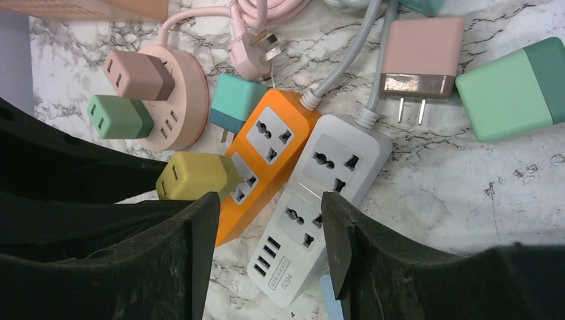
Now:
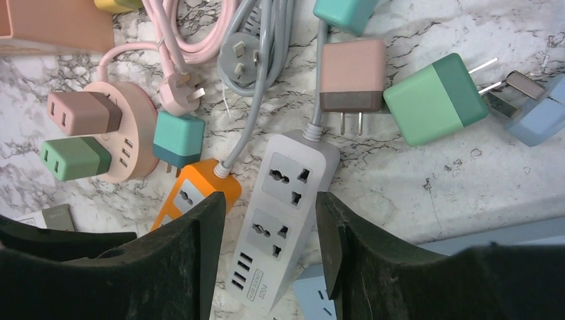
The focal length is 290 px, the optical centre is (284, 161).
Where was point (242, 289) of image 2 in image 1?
[264, 275]
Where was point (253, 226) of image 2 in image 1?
[287, 210]
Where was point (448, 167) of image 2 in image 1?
[519, 172]
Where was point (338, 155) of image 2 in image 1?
[390, 146]
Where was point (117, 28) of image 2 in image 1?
out of view
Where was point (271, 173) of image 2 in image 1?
[315, 155]
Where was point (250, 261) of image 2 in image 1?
[278, 247]
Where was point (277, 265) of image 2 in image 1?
[306, 255]
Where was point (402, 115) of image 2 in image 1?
[475, 105]
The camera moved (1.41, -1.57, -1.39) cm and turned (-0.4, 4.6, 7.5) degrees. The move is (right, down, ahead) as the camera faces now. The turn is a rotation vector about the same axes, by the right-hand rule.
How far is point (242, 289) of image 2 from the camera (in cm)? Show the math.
In image 1: (264, 275)
Lens distortion: small
Without the rotation = (264, 275) rotated by (0.4, -4.6, -7.5) degrees = (256, 277)
Shift in x = 256 - 242 = 14 px
Pixels from centre = 256 - 284 = -28 px
Depth = (focal length * move right - pixels from centre * move ahead) / shift = (290 * 1.41 - (-28) * (-1.39)) / 14 = (408.9 - 38.92) / 14 = 369.98 / 14 = 26.4 cm
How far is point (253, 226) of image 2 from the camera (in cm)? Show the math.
In image 1: (287, 210)
Lens distortion: small
Without the rotation = (287, 210) rotated by (0.4, -4.6, -7.5) degrees = (270, 209)
Shift in x = 270 - 253 = 17 px
Pixels from centre = 270 - 284 = -14 px
Depth = (focal length * move right - pixels from centre * move ahead) / shift = (290 * 1.41 - (-14) * (-1.39)) / 17 = (408.9 - 19.46) / 17 = 389.44 / 17 = 22.9 cm
